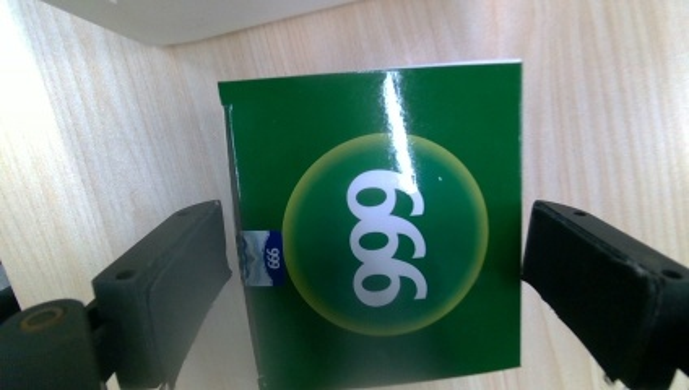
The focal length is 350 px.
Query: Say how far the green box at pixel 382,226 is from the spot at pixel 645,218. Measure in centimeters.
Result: That's roughly 17.0 cm.
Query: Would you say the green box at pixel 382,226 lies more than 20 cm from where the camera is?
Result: No.
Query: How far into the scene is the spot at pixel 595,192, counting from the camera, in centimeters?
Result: 17.8 cm from the camera.
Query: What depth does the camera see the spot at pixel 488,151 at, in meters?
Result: That's 0.093 m.
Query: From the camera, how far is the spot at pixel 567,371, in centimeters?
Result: Close to 19.5 cm.
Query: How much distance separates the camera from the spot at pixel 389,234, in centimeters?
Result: It's roughly 9.5 cm from the lens.
